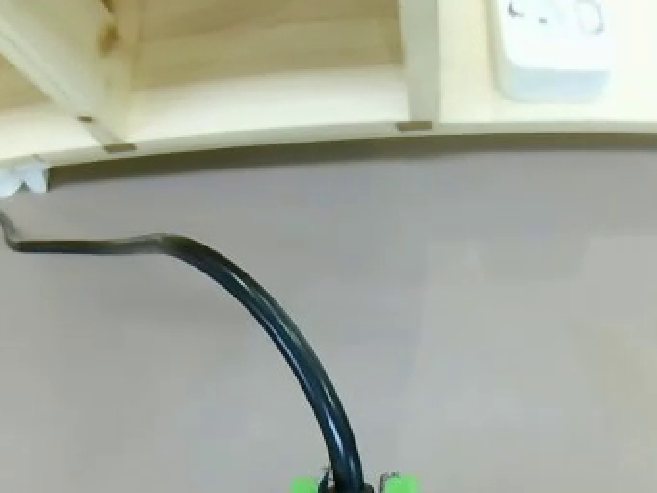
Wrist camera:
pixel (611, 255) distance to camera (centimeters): 43.4
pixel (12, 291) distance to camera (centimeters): 49.6
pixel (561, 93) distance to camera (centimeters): 40.8
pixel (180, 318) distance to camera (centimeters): 46.8
